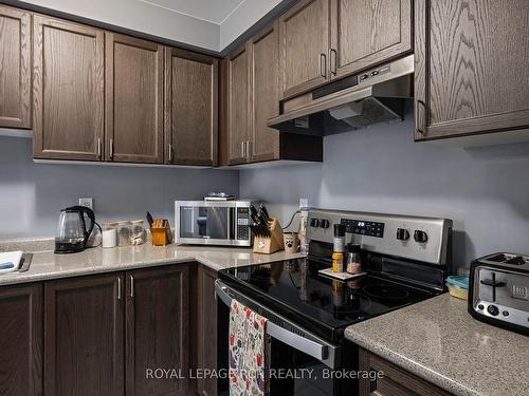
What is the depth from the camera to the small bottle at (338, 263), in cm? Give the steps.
Edge pixels: (337, 252), (337, 272)
Real size across the line of sight ≈ 9.0 cm
Apparent size = 272 - 252 = 20 px
Focal length ≈ 320 px
Depth = focal length × real size / apparent size = 320 × 9.0 / 20 = 144.0 cm
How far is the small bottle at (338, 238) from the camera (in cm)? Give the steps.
Edge pixels: (339, 223), (338, 253)
Real size across the line of sight ≈ 13.3 cm
Apparent size = √((339 - 338)² + (253 - 223)²) = 30 px
Depth = focal length × real size / apparent size = 320 × 13.3 / 30 = 141.9 cm
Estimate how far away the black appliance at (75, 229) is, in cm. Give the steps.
Edge pixels: (75, 205), (75, 252)
Real size across the line of sight ≈ 28.3 cm
Apparent size = 252 - 205 = 47 px
Depth = focal length × real size / apparent size = 320 × 28.3 / 47 = 192.7 cm
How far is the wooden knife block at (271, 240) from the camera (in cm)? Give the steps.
Edge pixels: (271, 218), (271, 253)
Real size across the line of sight ≈ 21.2 cm
Apparent size = 253 - 218 = 35 px
Depth = focal length × real size / apparent size = 320 × 21.2 / 35 = 193.8 cm
